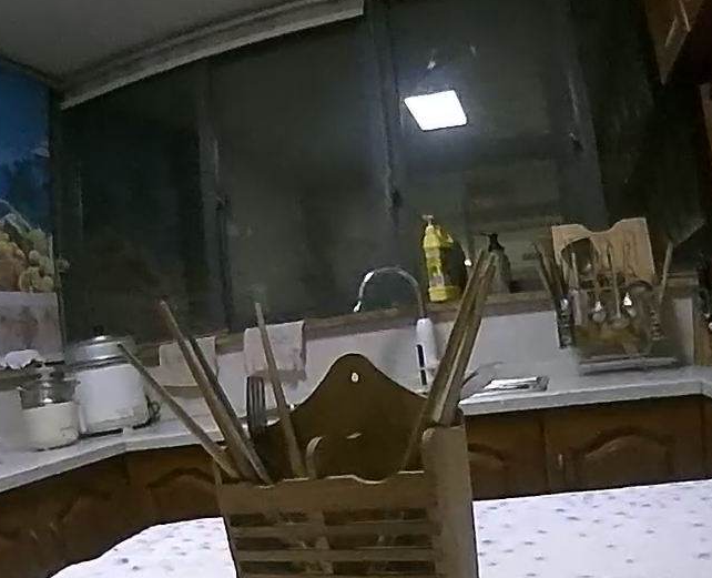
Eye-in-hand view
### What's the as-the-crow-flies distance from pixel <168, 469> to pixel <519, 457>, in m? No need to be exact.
0.9

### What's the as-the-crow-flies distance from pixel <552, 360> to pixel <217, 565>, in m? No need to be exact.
1.5

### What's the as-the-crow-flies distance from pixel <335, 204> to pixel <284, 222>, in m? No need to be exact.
0.2

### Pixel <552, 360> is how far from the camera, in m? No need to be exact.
1.9

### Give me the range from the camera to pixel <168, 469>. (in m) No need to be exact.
1.6

